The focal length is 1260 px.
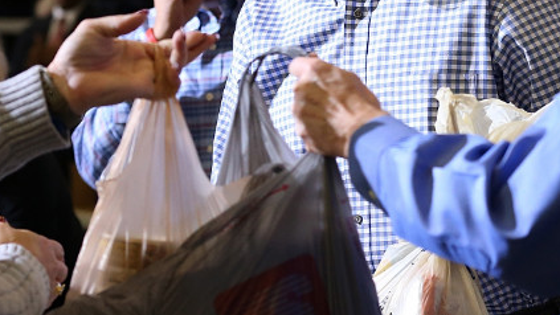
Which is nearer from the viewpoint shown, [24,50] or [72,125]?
[72,125]

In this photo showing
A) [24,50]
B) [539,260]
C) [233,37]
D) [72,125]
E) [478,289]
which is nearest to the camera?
[539,260]

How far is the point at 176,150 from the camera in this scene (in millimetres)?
1776

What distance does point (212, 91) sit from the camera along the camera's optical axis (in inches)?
119

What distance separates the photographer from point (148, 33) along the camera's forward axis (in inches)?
104

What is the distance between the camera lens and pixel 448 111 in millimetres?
2021

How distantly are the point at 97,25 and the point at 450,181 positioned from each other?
1.98 ft

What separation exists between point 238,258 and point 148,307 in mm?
133

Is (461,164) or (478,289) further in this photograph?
(478,289)

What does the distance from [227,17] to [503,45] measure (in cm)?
114

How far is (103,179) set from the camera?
71.0 inches

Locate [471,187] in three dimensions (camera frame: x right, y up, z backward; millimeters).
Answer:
(217, -34, -1428)

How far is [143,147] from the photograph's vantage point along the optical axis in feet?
5.80

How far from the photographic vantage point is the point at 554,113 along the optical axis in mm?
1419

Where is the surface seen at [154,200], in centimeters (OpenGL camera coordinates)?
(-17, -6, -175)

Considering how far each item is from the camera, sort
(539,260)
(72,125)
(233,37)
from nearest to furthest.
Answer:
(539,260) < (72,125) < (233,37)

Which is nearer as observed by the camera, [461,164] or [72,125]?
[461,164]

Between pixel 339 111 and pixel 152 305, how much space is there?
1.14 feet

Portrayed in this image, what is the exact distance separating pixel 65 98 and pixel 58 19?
20.8 ft

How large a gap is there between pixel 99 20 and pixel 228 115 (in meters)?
0.61

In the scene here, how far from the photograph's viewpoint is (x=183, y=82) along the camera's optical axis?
3.08m

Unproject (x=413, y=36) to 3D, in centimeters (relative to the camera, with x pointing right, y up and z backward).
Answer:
(24, 22, -225)

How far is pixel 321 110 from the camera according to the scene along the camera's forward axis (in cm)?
164
